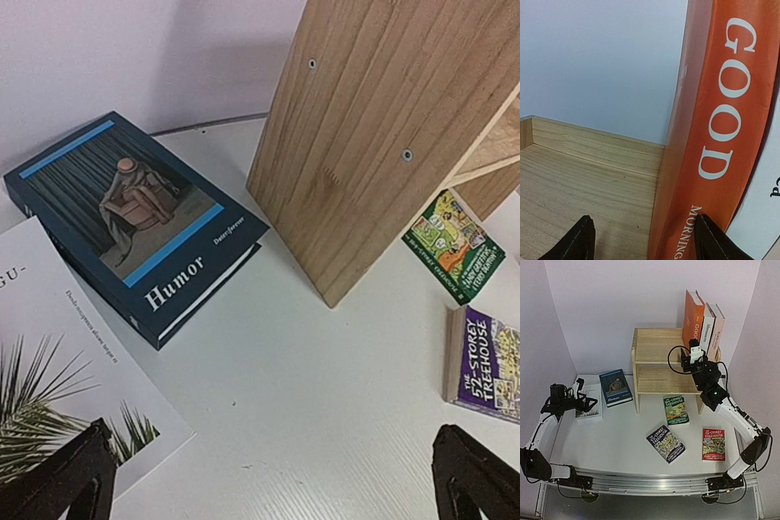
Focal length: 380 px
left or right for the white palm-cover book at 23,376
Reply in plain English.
Left.
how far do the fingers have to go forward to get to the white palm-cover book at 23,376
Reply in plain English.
Still 5.0 inches.
